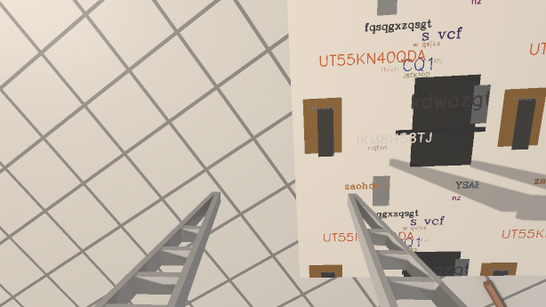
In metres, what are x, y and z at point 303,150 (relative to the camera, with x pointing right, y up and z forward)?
(0.022, 0.002, 0.258)

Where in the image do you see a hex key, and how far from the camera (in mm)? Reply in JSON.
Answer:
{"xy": [494, 297], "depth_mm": 278}

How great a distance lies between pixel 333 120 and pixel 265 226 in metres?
0.099

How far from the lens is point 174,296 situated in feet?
0.290

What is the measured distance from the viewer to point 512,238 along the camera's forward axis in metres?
0.267

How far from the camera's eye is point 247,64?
24.2 cm

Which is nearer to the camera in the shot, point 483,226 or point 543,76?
point 543,76

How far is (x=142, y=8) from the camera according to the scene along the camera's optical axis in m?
0.236

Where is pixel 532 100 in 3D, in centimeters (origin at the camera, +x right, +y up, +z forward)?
(17.4, 3.6, 23.6)

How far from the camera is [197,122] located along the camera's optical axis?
0.845 ft

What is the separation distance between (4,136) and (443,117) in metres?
0.324

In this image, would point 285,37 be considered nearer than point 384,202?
Yes

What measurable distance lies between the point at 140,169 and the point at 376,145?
0.582 feet

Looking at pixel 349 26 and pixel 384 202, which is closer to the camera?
pixel 349 26

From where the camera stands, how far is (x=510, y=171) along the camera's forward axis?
251 mm

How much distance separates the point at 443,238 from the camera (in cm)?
27.1

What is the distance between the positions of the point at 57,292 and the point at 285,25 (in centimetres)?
29.8

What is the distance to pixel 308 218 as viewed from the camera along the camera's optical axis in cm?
27.5
